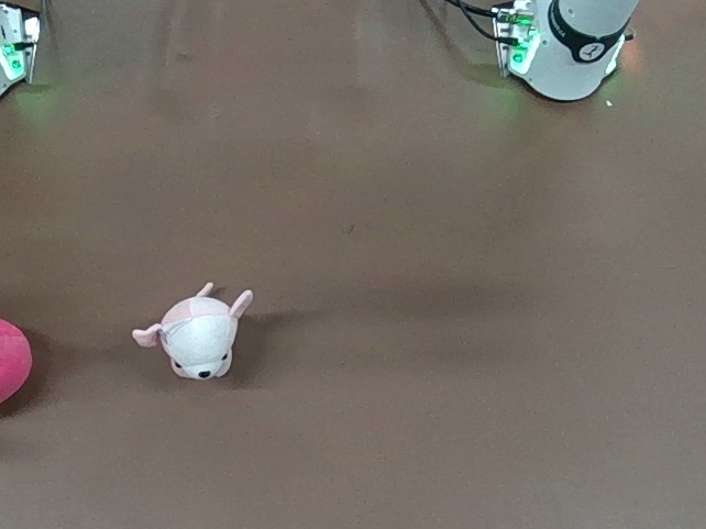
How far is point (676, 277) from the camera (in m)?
1.154
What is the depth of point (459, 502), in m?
1.034
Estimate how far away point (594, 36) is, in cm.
113.9
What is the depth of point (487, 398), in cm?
108.6
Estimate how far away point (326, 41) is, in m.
1.325
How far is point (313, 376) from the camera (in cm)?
110.6
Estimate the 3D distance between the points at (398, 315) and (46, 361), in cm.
55.5
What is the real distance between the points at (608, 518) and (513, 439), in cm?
16.6
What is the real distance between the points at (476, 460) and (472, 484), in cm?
3.7
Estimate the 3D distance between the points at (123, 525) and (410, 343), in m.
0.507
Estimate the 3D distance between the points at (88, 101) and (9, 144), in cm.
15.8
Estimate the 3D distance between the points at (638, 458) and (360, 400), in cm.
40.8
